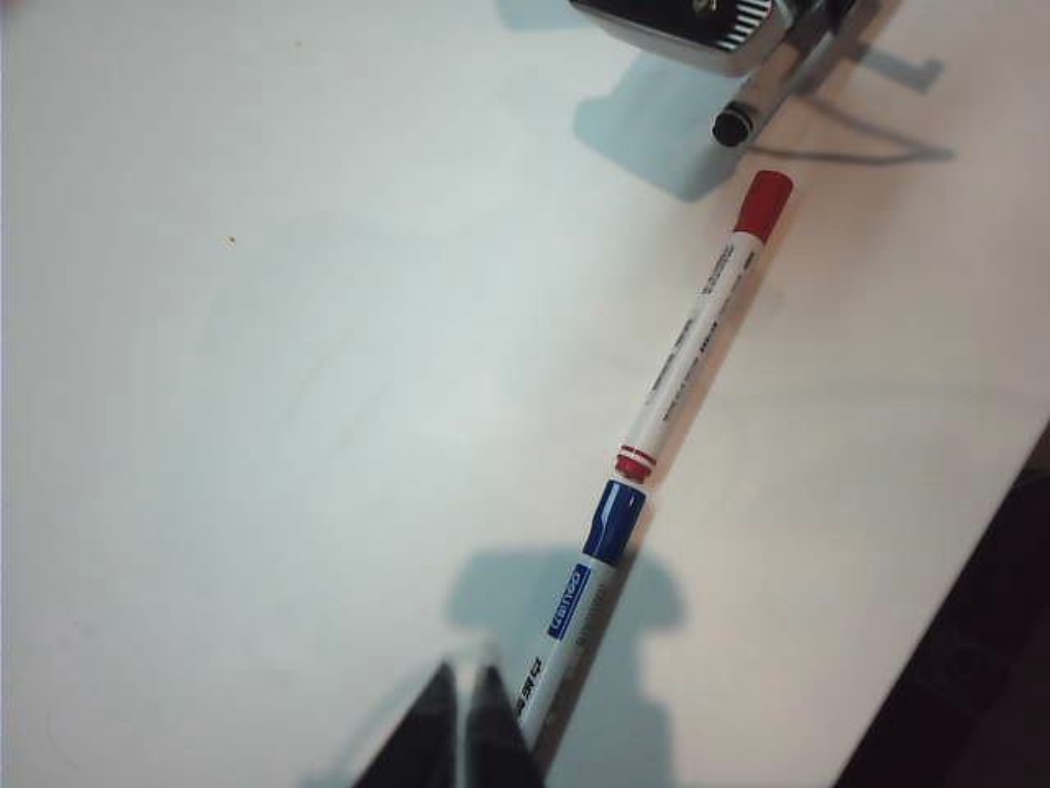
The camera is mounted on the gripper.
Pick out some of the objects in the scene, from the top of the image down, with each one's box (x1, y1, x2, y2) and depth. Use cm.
- red capped marker: [615, 171, 792, 483], 31.5 cm
- blue capped marker: [515, 479, 646, 749], 27.6 cm

